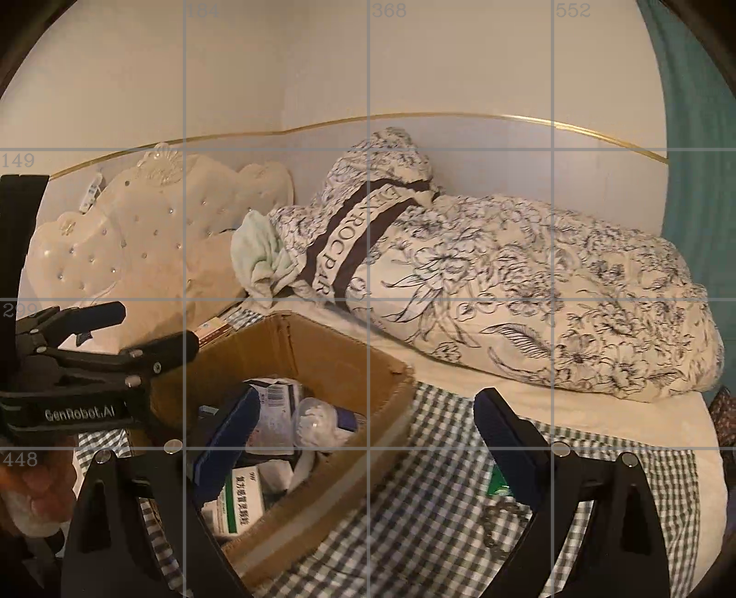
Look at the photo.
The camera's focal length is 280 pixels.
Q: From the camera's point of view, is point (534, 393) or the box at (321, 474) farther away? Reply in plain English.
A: Of the box at (321, 474) and point (534, 393), the more distant from the viewpoint is point (534, 393).
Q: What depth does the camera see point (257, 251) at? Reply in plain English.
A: The camera is separated from point (257, 251) by 0.73m.
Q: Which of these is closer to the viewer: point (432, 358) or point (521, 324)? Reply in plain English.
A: Of point (521, 324) and point (432, 358), the one nearer the lens is point (521, 324).
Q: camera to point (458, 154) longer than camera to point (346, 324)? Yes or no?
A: yes
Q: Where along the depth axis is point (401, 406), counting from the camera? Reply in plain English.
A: Relative to the camera, point (401, 406) sits at a depth of 0.27m.
